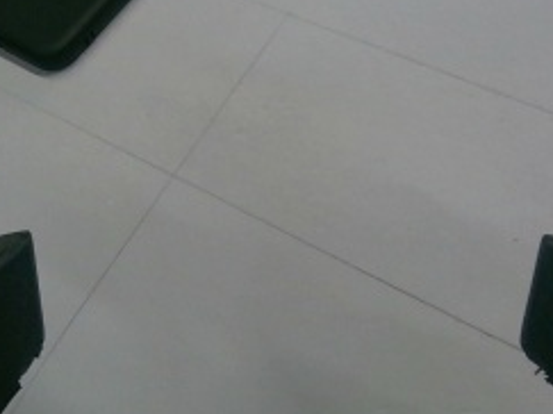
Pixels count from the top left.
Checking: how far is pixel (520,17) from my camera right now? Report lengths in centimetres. Somewhere near 22.2cm.
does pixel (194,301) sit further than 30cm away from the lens No.
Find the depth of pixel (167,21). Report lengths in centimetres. Pixel (167,21) sits about 22.3cm away.
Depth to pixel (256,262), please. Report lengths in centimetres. Around 17.5cm.
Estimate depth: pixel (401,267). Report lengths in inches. The depth is 6.9in.
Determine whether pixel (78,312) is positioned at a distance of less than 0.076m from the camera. No.
